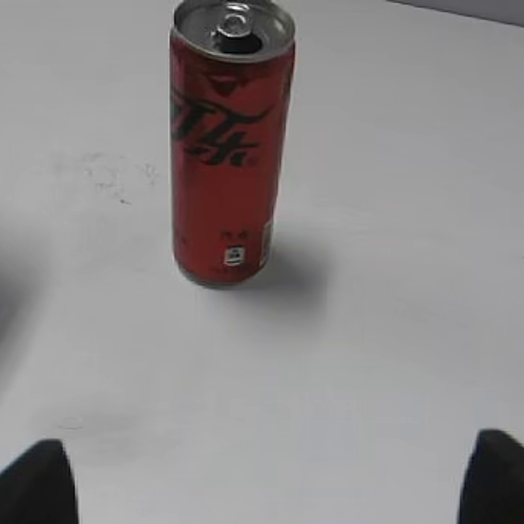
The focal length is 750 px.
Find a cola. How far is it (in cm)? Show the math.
Pixel: (229, 145)
Edges: (170, 144), (283, 144)
Size in pixels = 283 − 170 = 113 px
Actual size ≈ 5.3 cm
Depth = focal length × actual size ÷ size in pixels = 750 × 5.3 ÷ 113 = 35.2 cm
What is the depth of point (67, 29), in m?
0.549
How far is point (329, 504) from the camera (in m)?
0.341
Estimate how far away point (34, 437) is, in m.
0.347
